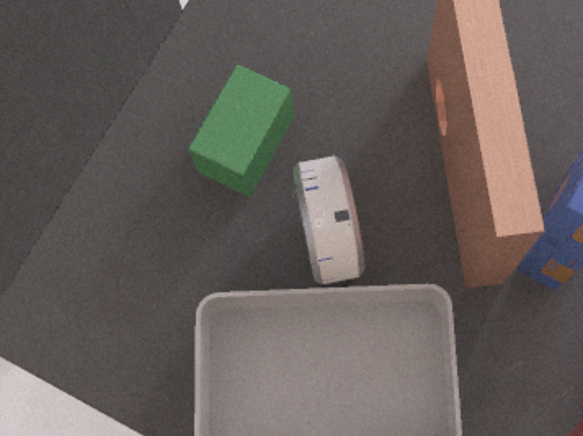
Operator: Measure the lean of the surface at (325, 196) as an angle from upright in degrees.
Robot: 83 deg
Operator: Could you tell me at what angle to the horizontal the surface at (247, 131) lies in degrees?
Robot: 0 deg
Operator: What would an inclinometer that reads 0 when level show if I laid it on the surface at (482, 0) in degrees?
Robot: 0 deg
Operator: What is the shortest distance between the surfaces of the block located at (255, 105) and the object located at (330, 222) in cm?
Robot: 2.8 cm
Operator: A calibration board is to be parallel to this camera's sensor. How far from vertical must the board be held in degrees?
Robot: 75 deg
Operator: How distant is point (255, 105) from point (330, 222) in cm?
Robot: 11.0 cm
